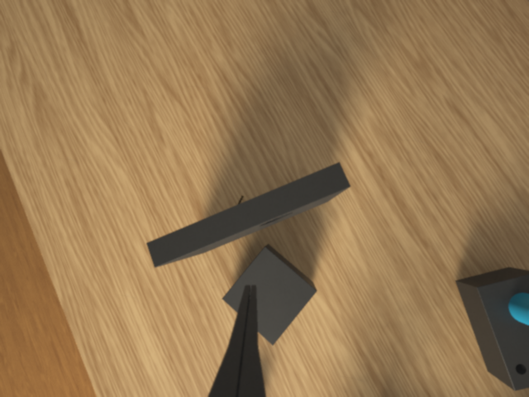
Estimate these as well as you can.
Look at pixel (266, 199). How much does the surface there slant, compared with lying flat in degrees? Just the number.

0

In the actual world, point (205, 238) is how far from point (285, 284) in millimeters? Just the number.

141

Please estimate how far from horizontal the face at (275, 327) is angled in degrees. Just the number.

0

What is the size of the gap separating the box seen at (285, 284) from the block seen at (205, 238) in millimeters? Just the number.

25

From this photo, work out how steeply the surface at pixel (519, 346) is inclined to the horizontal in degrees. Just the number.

0

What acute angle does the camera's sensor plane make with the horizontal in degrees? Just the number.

8

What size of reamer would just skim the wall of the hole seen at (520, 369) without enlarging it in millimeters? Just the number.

12

